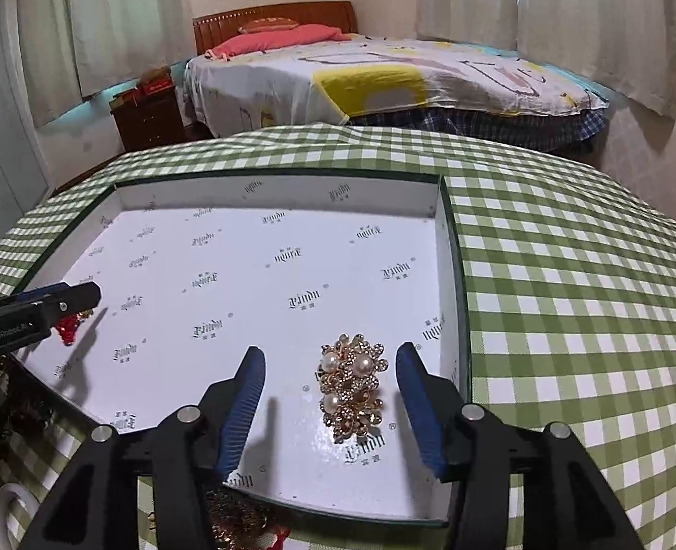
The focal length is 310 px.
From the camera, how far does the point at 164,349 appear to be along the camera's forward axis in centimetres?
15.6

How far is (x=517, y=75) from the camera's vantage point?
0.75 metres

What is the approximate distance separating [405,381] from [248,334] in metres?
0.09

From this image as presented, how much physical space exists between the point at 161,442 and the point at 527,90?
1.06 meters

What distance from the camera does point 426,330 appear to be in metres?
0.16

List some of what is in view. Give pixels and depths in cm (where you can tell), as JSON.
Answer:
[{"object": "green checked tablecloth", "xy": [567, 284], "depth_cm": 17.4}, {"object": "red cord", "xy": [68, 327]}, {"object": "white cup handle", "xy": [5, 500]}]

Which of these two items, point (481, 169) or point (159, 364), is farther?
point (481, 169)

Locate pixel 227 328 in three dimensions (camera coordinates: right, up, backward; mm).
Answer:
(-62, -30, -165)

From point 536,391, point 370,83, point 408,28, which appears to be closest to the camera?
point 536,391

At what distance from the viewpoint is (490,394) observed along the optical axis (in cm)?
12.9

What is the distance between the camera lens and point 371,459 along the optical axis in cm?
11.3

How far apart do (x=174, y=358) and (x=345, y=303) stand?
0.10 meters

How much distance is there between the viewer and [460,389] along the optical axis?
10.6cm

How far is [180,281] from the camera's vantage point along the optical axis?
0.639 ft

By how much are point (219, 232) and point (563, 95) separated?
1.21 metres

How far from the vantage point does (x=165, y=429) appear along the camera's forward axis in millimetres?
64

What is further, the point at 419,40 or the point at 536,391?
the point at 419,40

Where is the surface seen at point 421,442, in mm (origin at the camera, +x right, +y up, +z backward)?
(25, -49, -80)
